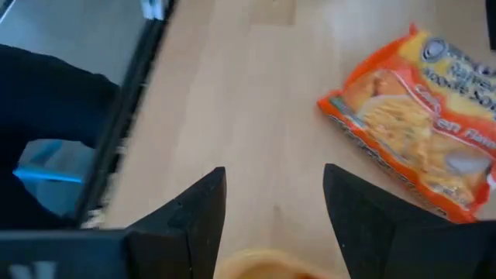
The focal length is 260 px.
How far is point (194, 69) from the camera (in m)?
0.256
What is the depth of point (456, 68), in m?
0.186
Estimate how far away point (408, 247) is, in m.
0.057
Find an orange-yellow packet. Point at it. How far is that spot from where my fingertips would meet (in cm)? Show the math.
Where the fingertips would meet: pixel (272, 182), depth ≈ 10.9 cm
Orange-yellow packet: pixel (412, 107), depth ≈ 18.6 cm
Forward = object depth - fingertip depth = 18.6 - 10.9 = 7.7 cm
Right of the fingertips ≈ 11.1 cm
Down from the fingertips ≈ -4.2 cm
Total distance = √(forward² + right² + down²) = √(7.7² + 11.1² + (-4.2)²) = 14.1 cm
